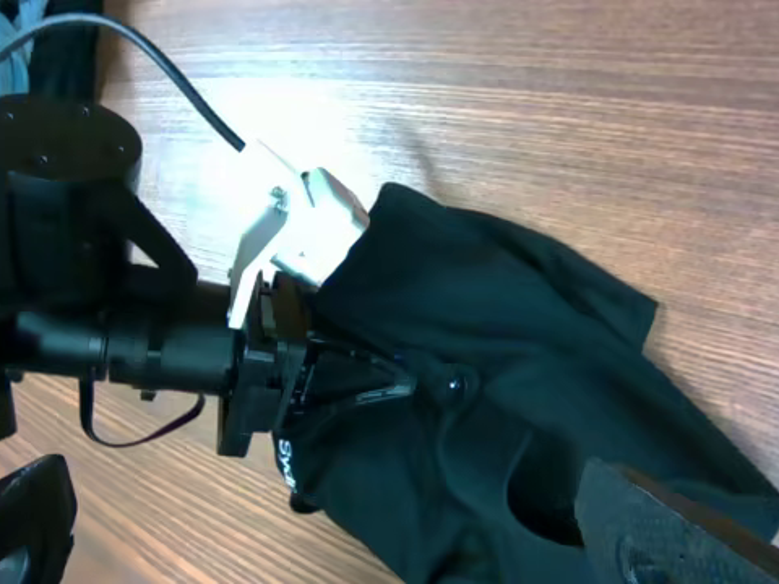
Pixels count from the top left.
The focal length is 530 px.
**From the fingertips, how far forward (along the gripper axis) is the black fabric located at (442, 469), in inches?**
6.2 inches

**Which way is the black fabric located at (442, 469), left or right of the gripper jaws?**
Right

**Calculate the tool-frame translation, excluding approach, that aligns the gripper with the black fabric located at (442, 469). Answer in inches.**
Right: 2.3 inches, down: 5.7 inches

